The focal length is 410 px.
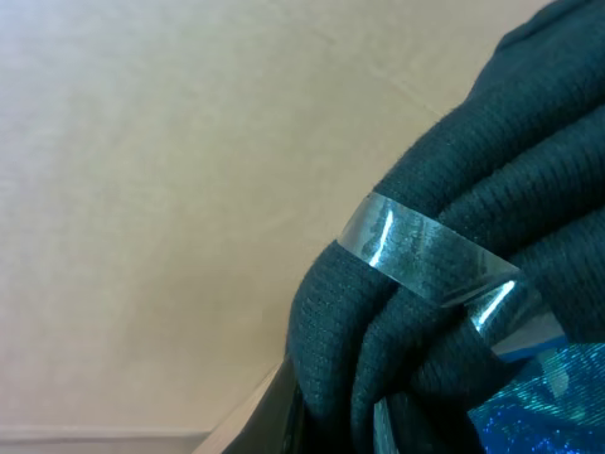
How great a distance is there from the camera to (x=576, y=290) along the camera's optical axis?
0.201 feet

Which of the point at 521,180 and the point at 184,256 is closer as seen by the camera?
the point at 521,180

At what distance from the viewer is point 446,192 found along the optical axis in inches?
2.65

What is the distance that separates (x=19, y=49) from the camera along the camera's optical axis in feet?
0.952

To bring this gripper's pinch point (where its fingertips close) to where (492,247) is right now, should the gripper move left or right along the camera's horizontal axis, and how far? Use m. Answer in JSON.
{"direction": "right", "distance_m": 0.023}

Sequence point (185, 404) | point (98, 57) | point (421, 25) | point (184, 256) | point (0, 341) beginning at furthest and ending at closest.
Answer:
point (185, 404)
point (0, 341)
point (184, 256)
point (421, 25)
point (98, 57)

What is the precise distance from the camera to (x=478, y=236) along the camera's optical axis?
0.065 meters

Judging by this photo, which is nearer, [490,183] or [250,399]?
[490,183]

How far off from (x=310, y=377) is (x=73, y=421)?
0.682 m

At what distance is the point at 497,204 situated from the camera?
64 millimetres

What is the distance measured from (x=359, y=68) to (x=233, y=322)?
13.52 inches

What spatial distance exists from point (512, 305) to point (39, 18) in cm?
33.4

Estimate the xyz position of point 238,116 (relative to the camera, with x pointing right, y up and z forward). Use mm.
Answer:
(-52, 92, 347)

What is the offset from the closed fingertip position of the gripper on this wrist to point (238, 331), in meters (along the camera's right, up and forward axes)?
(-0.090, -0.101, 0.450)

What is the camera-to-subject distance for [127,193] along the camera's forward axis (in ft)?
1.232

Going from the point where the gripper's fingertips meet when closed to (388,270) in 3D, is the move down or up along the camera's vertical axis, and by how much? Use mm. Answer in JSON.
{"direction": "up", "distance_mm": 27}

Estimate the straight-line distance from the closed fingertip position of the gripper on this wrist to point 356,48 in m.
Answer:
0.297

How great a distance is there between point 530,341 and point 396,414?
26mm

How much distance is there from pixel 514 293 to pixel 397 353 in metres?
0.022

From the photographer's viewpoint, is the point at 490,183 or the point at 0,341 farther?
the point at 0,341

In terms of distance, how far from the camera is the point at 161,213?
1.299 feet

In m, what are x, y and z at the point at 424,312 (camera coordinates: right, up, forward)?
(0.021, -0.014, 0.067)

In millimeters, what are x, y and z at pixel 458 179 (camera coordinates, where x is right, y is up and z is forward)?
(26, 8, 67)

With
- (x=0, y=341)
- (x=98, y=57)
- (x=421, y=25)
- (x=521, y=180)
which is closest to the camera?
(x=521, y=180)

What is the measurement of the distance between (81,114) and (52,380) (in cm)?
37.7

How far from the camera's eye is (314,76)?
33.7 centimetres

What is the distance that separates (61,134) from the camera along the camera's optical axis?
33.2 centimetres
